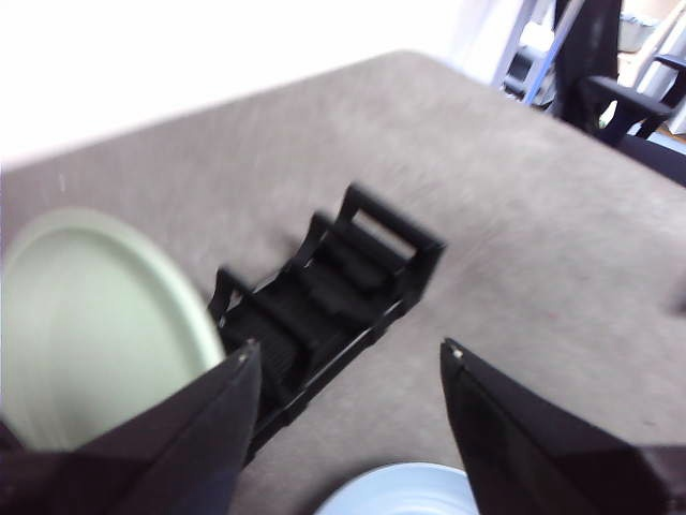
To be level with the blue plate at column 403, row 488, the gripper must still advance 6 inches.
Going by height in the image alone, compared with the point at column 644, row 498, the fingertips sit higher.
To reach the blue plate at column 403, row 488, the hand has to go right.
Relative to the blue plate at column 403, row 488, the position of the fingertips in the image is higher.
